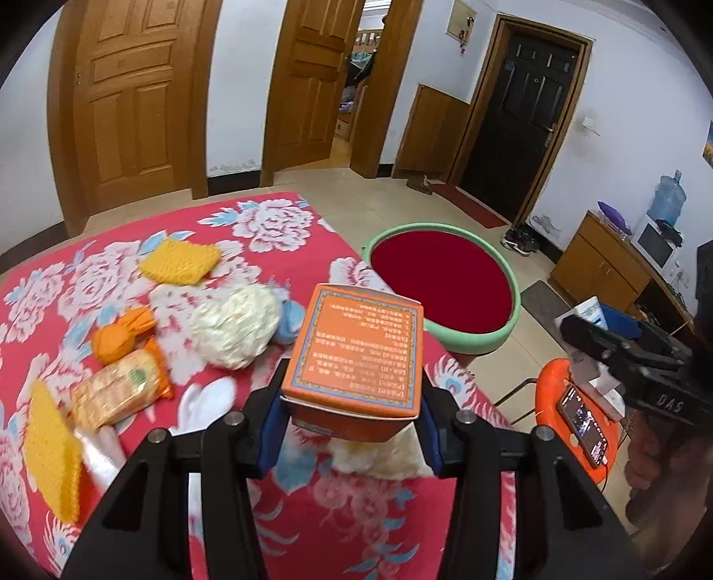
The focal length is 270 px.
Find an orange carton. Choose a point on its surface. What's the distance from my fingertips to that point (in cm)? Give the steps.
Where the fingertips would meet: pixel (352, 366), depth ≈ 13.1 cm
Orange carton: pixel (352, 377), depth ≈ 8.4 cm
Ahead = object depth − fingertip depth = 8.4 − 13.1 = -4.7 cm
Right of the fingertips ≈ 0.0 cm
Down from the fingertips ≈ -0.9 cm
Total distance = √(ahead² + right² + down²) = √((-4.7)² + 0.0² + (-0.9)²) = 4.8 cm
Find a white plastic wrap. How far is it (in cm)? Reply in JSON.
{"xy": [231, 329], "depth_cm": 15.9}
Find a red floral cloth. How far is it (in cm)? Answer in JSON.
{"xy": [323, 522], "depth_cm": 12.2}
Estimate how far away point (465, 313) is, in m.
0.50
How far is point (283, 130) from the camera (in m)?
1.70
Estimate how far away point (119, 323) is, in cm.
15.2
